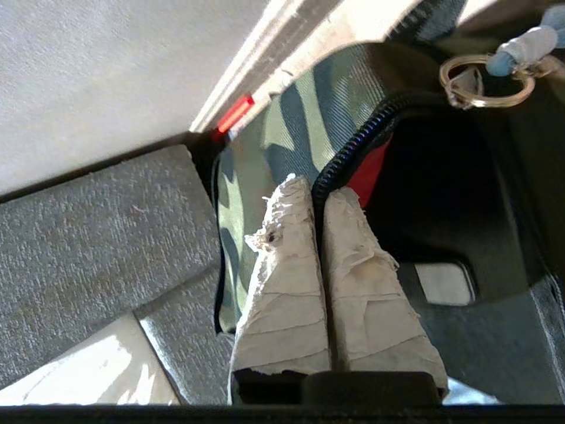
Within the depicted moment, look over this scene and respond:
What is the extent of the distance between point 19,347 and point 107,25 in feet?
1.765

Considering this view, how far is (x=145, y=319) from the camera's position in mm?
690

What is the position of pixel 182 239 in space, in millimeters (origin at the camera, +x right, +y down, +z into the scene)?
(-185, 51, 702)

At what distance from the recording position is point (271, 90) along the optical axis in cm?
56.1

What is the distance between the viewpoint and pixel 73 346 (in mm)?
645

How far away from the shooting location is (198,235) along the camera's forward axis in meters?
0.715

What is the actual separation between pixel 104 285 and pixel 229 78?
1.319ft

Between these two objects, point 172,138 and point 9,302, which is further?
point 172,138

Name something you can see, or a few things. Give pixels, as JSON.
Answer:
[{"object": "metal zipper ring", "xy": [483, 82]}]

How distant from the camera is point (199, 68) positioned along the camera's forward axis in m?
0.435

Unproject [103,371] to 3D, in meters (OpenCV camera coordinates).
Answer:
(-0.315, 0.280, 0.659)

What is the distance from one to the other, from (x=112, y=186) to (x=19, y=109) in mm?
323

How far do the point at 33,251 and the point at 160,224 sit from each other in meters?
0.202

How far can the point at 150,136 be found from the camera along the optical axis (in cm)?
64.8

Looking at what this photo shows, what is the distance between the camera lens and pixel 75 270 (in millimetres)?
622

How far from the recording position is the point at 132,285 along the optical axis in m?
0.657

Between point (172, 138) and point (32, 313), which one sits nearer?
point (32, 313)
